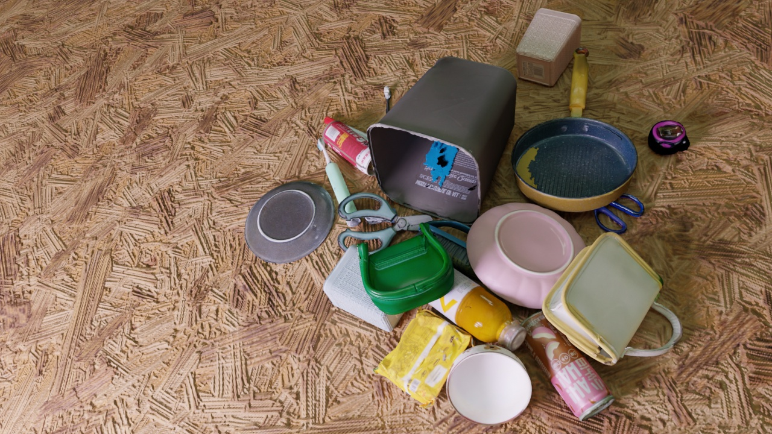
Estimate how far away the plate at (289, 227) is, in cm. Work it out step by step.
Endpoints: (245, 221), (334, 221)
Real span: about 16.4 cm
Span in pixels = 334 - 245 = 89 px
Focal length: about 550 px
Depth = focal length * real span / span in pixels = 550 * 16.4 / 89 = 101.3 cm
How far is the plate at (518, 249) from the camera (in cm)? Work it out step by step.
Endpoints: (475, 221), (557, 280)
Real span: about 15.6 cm
Span in pixels = sqrt((557 - 475)^2 + (280 - 221)^2) = 101 px
Depth = focal length * real span / span in pixels = 550 * 15.6 / 101 = 85.0 cm
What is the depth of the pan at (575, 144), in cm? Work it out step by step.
Endpoints: (577, 48), (575, 212)
Real span: about 28.3 cm
Span in pixels = sqrt((577 - 575)^2 + (212 - 48)^2) = 164 px
Depth = focal length * real span / span in pixels = 550 * 28.3 / 164 = 94.9 cm
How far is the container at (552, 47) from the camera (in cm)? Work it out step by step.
Endpoints: (566, 12), (529, 81)
Real span: about 14.9 cm
Span in pixels = sqrt((566 - 529)^2 + (81 - 12)^2) = 78 px
Depth = focal length * real span / span in pixels = 550 * 14.9 / 78 = 105.1 cm
